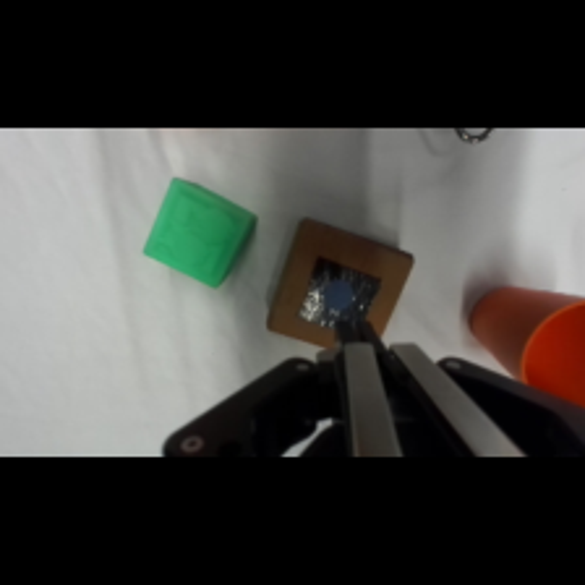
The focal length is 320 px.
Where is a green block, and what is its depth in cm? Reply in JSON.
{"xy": [197, 233], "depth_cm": 21.2}
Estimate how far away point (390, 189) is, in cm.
25.6
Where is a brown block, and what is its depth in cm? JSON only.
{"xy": [314, 241], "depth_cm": 22.8}
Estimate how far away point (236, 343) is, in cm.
28.8
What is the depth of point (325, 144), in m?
0.247
